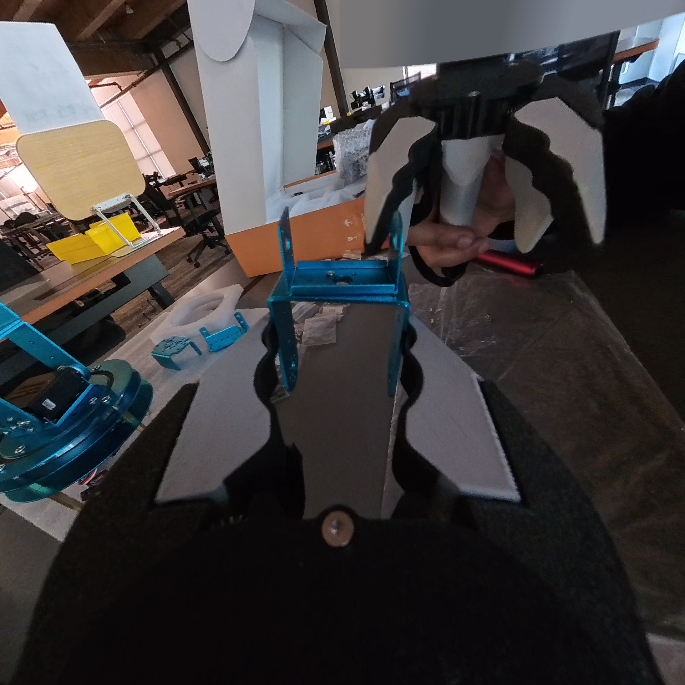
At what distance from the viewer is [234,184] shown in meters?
0.447

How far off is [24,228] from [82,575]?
7.216 metres

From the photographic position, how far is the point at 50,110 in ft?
2.776

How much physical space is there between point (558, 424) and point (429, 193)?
0.581 feet

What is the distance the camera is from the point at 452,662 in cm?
3.8

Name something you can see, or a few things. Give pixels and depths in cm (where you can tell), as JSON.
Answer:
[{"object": "shiny blue metal bracket", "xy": [338, 285], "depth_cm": 11.0}, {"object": "white box", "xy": [259, 122]}]

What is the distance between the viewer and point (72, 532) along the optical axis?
5.4cm

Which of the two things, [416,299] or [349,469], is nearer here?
[349,469]

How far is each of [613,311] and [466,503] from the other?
0.291 m

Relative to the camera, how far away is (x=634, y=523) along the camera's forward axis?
0.147 m

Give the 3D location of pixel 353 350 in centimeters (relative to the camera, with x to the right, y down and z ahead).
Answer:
(1.2, 0.9, 31.1)

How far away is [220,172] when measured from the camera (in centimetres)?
44.2

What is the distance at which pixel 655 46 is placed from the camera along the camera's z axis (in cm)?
151.0

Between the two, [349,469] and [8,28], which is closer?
[349,469]

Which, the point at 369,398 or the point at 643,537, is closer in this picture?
the point at 643,537

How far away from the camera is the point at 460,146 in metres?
0.182

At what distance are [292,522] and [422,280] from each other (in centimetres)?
36.3

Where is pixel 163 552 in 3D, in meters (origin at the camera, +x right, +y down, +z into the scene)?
(-0.032, 0.038, 0.052)
